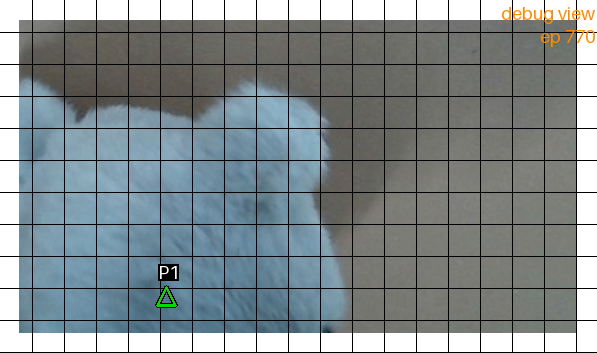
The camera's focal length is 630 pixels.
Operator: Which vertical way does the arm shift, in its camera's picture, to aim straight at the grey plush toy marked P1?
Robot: Should be up.
